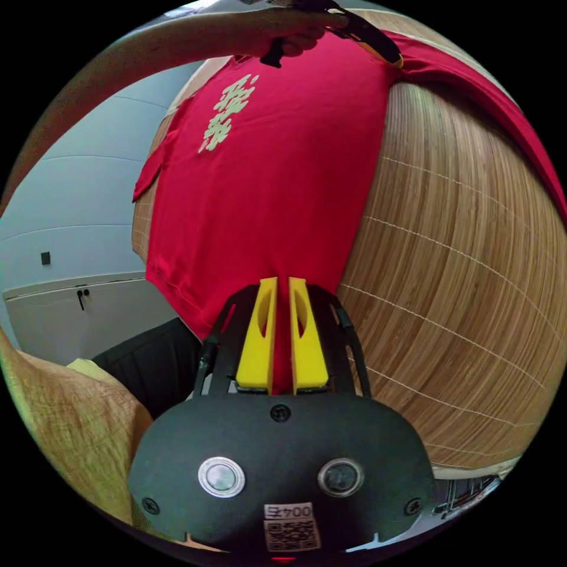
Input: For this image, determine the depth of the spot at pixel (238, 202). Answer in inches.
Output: 7.4 inches
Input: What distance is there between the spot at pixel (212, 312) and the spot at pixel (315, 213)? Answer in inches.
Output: 7.2 inches
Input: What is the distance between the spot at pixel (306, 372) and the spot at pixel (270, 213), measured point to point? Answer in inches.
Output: 6.0 inches
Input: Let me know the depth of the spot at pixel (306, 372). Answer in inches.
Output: 2.5 inches
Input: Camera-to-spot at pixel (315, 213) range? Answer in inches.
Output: 5.4 inches
